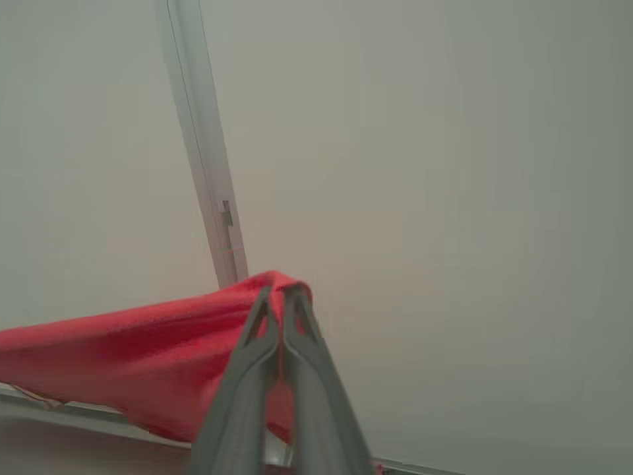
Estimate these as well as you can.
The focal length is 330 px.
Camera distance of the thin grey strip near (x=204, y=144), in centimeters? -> 41.0 centimeters.
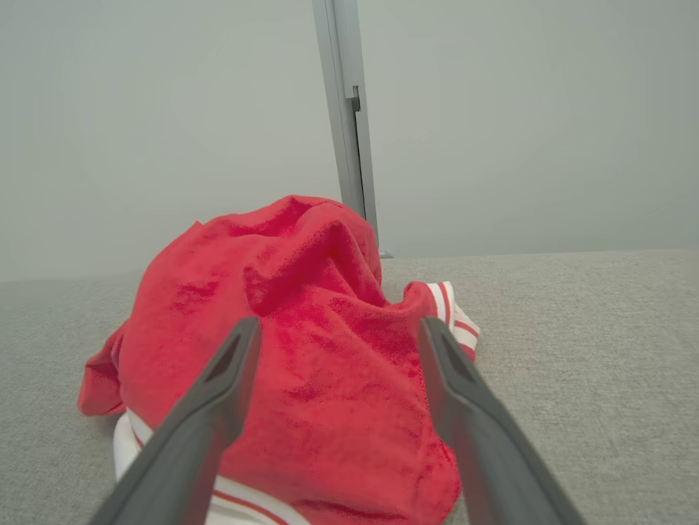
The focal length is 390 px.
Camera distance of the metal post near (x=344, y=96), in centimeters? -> 60.4 centimeters.
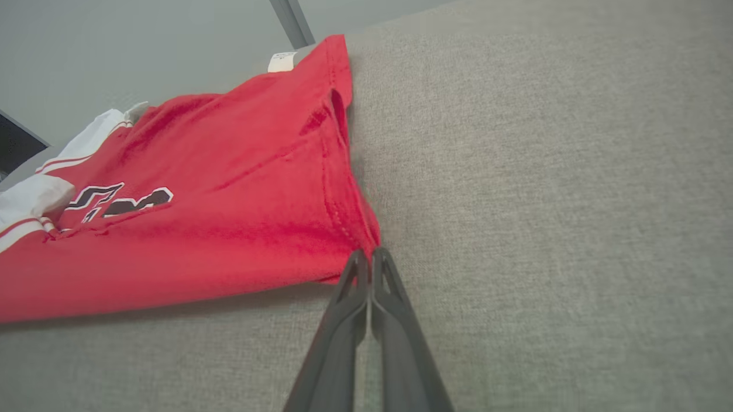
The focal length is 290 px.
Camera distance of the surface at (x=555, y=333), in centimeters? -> 9.5 centimeters.
